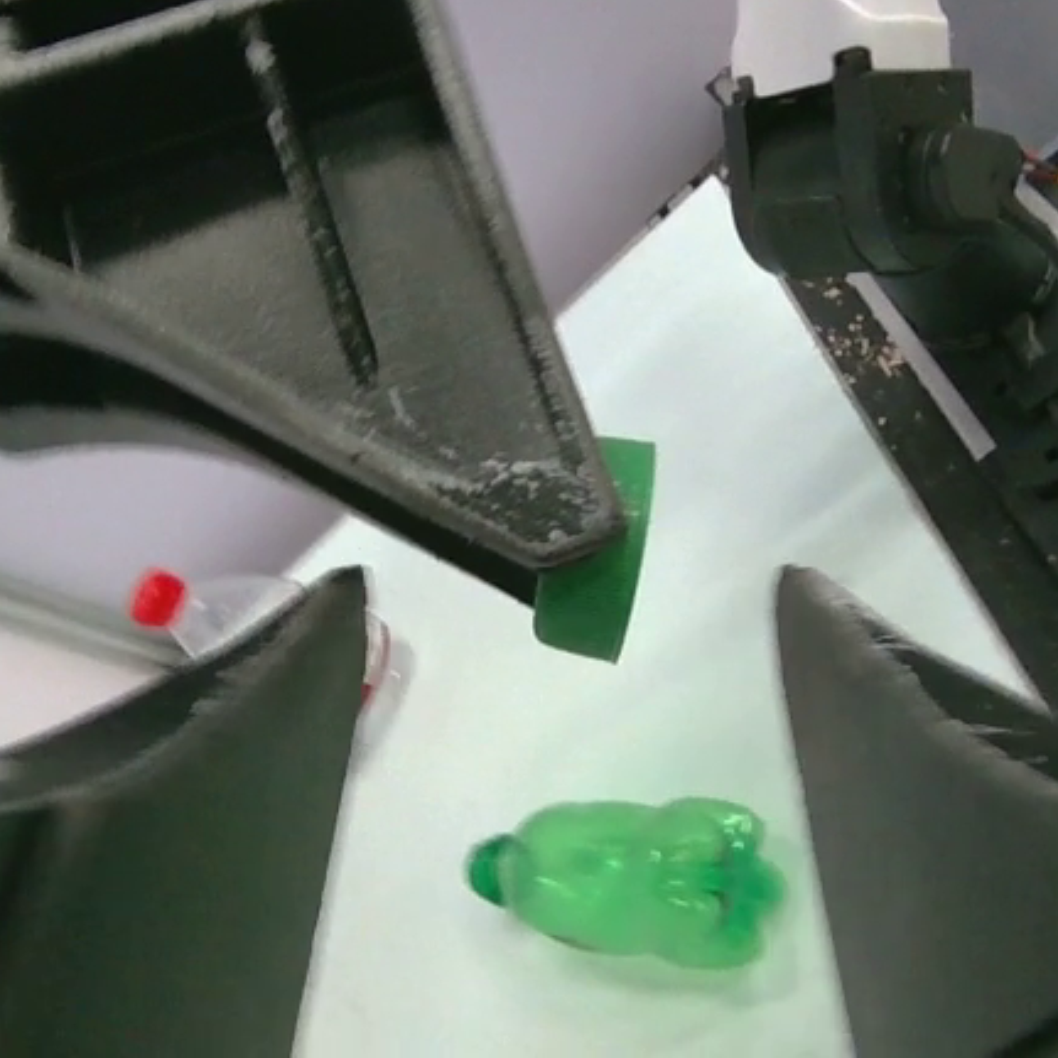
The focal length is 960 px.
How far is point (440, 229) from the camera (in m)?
0.127
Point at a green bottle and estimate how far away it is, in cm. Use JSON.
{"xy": [671, 884], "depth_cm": 35.5}
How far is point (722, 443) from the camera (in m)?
0.513
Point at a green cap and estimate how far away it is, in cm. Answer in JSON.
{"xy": [487, 855], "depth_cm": 44.8}
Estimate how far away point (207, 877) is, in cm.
8.5
